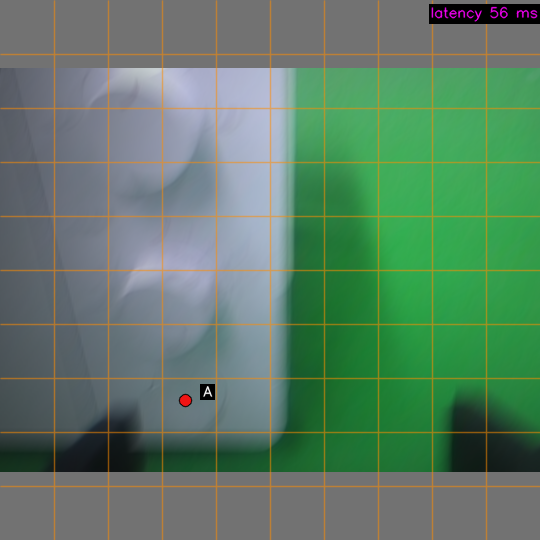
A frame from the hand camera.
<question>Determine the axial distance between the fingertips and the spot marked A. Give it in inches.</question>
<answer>Roughly 5.9 inches ahead of the tips.</answer>
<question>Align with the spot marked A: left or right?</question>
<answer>I'd say left.</answer>
